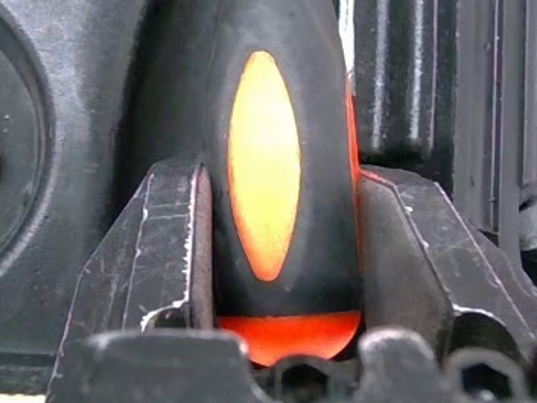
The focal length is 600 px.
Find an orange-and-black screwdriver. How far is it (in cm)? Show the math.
Pixel: (273, 154)
Edge pixels: (210, 85), (343, 76)
Size in pixels = sqrt((343 - 210)^2 + (85 - 76)^2) = 133 px
Physical size: about 2.0 cm
Distance = focal length * physical size / size in pixels = 600 * 2.0 / 133 = 9.0 cm
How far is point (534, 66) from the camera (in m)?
0.131
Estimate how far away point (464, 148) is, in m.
0.118
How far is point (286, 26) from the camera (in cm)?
8.9
